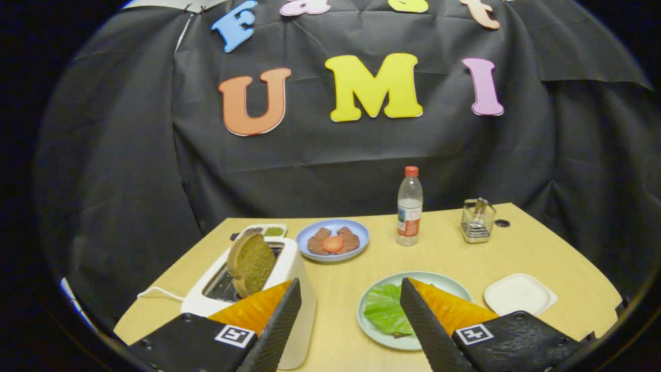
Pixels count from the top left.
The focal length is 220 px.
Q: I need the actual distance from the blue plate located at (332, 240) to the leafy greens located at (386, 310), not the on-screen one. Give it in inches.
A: 10.9 in
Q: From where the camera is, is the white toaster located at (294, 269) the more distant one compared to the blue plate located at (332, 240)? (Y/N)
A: N
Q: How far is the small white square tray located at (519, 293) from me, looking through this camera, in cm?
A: 24.0 cm
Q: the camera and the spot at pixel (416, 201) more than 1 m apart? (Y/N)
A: N
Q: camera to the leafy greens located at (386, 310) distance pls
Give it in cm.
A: 28.7 cm
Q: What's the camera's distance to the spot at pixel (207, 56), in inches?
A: 27.4 in
